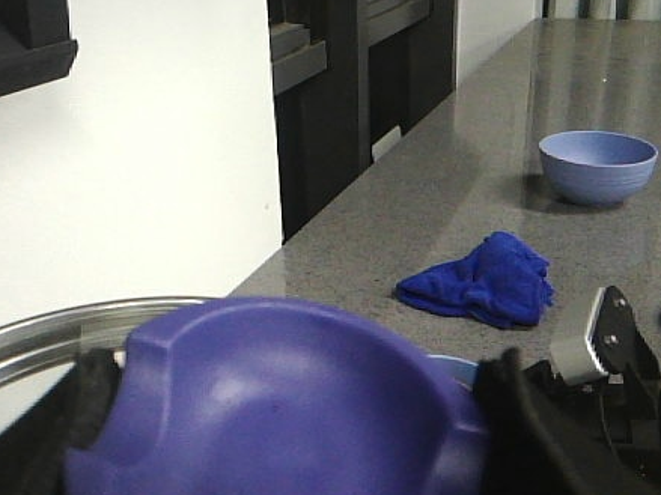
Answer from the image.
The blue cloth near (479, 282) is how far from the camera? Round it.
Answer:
0.78 meters
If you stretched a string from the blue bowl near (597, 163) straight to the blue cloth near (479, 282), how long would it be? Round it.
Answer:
0.37 meters
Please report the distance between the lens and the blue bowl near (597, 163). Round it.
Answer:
1.04 meters
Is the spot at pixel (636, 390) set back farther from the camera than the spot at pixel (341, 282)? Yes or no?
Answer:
no
